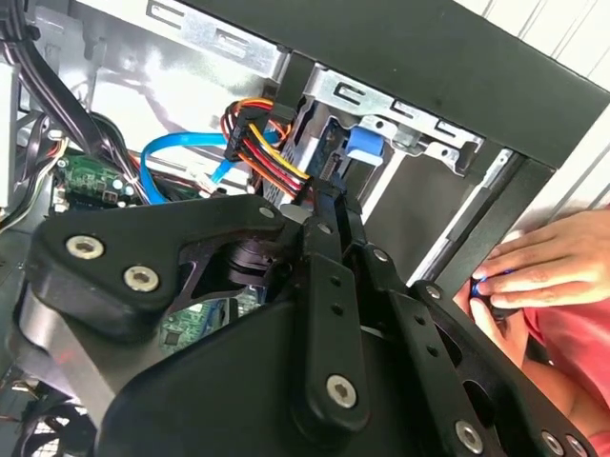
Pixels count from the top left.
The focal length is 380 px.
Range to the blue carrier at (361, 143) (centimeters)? 16.8 cm.
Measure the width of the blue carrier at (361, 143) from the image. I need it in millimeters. 17 mm.
